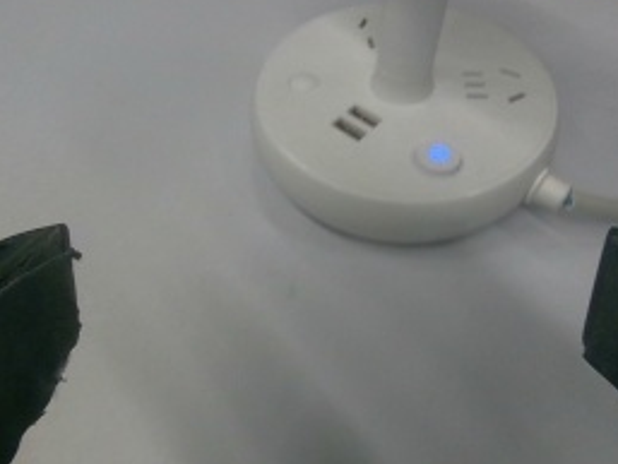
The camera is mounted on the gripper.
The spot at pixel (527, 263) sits 19 centimeters from the camera.
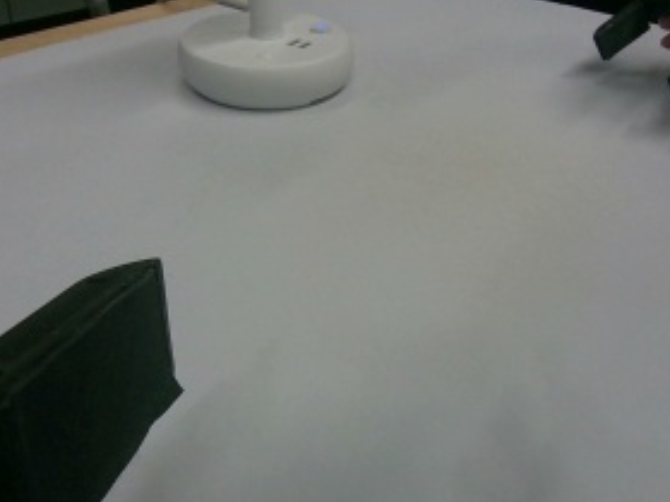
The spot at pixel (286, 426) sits 17 centimeters from the camera.
